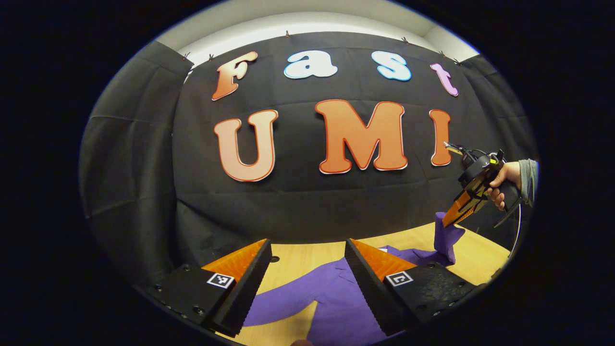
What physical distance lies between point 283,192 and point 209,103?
708 mm

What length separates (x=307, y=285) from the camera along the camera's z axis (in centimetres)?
42.6

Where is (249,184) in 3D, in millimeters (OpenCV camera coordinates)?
(-285, 46, 715)

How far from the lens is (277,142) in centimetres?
64.7

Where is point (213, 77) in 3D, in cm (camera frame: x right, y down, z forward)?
(-58.0, -69.1, 61.7)

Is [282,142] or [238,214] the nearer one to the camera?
[282,142]

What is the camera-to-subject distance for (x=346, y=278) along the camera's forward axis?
1.455ft

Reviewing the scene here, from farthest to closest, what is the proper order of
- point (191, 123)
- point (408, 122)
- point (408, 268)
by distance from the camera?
1. point (191, 123)
2. point (408, 122)
3. point (408, 268)

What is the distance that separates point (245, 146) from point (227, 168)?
16.3cm

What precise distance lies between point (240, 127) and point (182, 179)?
56.9 cm

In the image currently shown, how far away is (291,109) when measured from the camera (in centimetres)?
60.8

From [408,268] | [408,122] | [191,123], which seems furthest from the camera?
[191,123]

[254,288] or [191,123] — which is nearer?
[254,288]

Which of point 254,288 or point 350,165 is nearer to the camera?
point 254,288

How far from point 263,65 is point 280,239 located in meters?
1.09

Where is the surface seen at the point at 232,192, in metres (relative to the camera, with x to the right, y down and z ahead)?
(-0.394, 0.095, 0.736)

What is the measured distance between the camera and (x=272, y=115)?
61.8 cm

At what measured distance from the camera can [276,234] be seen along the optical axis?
0.78 meters

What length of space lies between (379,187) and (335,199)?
0.730 feet

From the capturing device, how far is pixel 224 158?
27.31 inches

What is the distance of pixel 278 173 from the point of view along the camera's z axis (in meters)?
0.68

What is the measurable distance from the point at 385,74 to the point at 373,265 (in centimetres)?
83.4
